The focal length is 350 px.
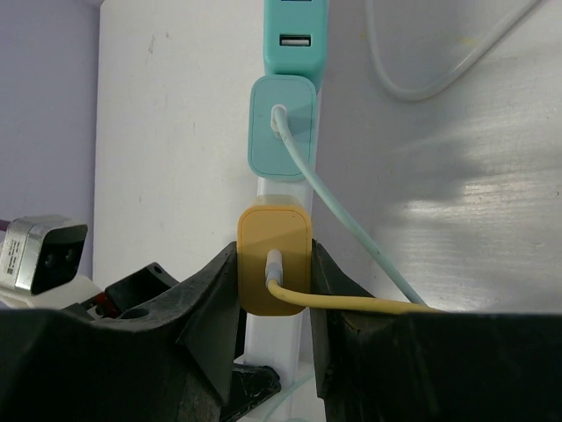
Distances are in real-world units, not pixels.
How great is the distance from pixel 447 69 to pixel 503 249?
10.1cm

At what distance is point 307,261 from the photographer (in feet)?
0.430

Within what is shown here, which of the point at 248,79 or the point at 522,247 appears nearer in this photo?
the point at 522,247

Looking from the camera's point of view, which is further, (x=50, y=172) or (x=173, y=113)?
(x=50, y=172)

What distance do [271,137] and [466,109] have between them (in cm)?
11.3

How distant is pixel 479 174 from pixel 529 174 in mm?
22

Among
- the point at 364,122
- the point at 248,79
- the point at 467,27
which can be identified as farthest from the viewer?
the point at 248,79

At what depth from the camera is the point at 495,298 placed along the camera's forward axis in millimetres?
170

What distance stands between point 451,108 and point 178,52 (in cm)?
35.3

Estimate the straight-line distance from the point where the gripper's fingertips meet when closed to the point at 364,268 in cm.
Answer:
9.6

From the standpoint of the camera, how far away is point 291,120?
140 mm

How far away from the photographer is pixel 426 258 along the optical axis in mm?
196

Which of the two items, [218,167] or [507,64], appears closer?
[507,64]

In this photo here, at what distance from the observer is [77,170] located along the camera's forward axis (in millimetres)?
646

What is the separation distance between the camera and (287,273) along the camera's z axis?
13.1 centimetres

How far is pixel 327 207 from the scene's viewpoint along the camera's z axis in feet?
0.816

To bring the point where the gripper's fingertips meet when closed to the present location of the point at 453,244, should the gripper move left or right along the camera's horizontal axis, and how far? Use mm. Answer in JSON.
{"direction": "right", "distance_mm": 95}

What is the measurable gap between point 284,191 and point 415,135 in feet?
0.323

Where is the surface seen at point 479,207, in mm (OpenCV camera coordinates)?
(99, -1, 177)

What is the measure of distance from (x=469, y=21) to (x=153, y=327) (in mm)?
211

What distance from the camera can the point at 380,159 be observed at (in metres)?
0.219

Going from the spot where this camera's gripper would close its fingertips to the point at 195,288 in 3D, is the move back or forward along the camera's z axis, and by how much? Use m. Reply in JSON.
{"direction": "back", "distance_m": 0.055}

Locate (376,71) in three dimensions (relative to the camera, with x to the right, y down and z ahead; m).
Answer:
(0.057, -0.089, 0.223)

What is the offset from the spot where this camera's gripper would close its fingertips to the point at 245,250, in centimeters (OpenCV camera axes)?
(-1.1, -0.3, -1.9)

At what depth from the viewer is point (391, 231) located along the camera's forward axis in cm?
21.2

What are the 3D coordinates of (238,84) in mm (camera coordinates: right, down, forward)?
(-48, -120, 331)

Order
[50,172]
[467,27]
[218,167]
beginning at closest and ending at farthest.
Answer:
[467,27], [218,167], [50,172]
